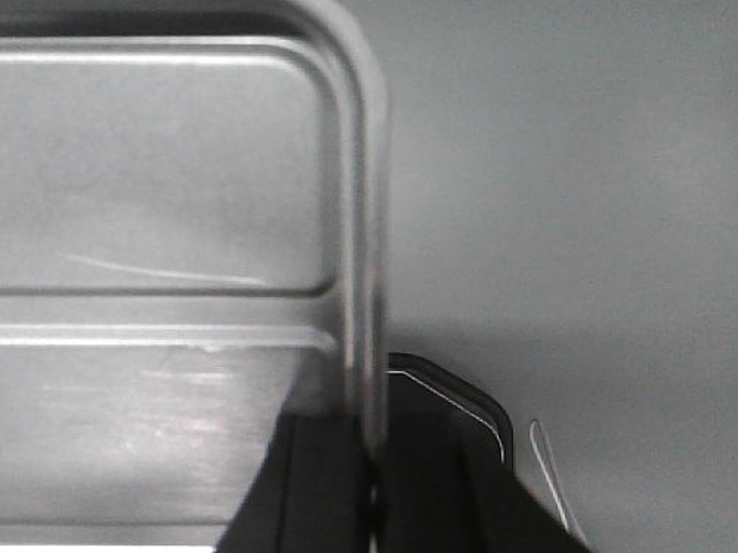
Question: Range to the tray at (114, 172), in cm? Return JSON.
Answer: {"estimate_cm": 11.8}

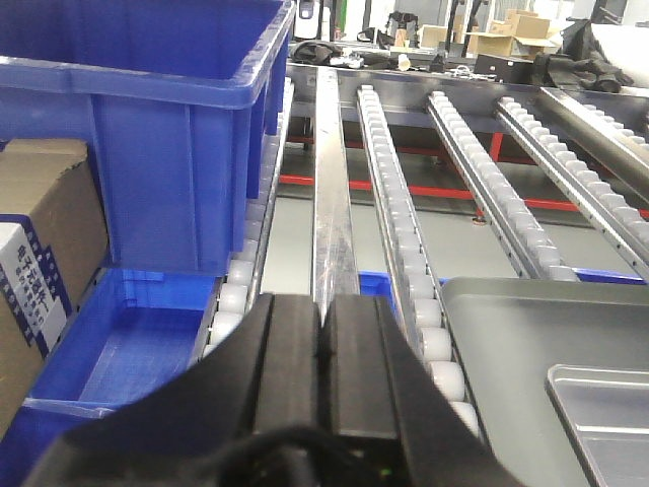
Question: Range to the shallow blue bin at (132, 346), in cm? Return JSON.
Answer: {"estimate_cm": 116.4}

